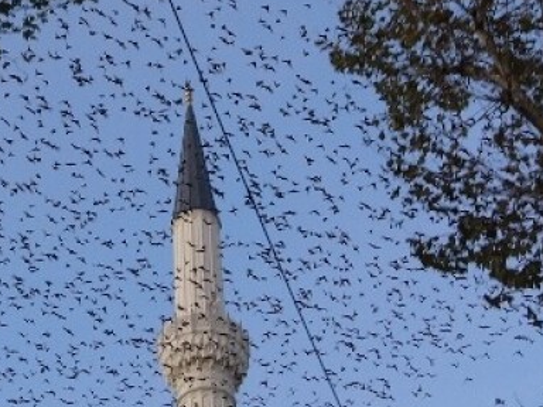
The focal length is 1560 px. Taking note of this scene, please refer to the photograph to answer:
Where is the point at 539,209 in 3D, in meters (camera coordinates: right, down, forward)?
(1.96, 0.04, 11.78)

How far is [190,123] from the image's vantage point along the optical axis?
41.5 m

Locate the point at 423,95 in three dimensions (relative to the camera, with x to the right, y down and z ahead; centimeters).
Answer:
(117, -84, 1227)

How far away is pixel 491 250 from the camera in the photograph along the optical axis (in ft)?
38.9

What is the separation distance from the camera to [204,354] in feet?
116

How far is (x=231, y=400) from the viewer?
117 ft

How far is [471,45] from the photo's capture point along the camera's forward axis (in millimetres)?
12186

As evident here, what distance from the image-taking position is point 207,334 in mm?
35898

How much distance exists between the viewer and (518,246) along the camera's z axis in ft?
38.9

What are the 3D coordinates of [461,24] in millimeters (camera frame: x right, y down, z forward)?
(1453, -1378, 12148)

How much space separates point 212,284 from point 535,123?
87.9ft

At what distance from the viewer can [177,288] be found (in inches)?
1485

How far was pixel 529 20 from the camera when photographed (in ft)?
39.4
